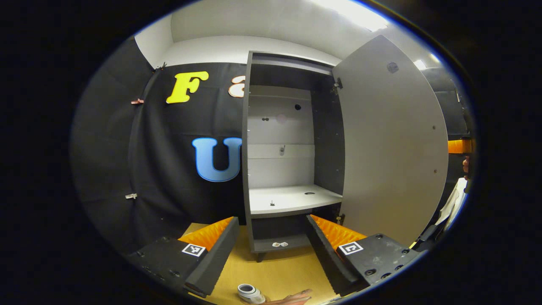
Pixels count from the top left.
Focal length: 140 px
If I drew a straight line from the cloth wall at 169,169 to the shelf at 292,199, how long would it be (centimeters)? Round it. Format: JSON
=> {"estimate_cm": 76}
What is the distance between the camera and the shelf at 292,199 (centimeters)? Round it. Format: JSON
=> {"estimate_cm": 48}
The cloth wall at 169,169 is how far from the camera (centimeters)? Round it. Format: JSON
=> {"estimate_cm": 69}
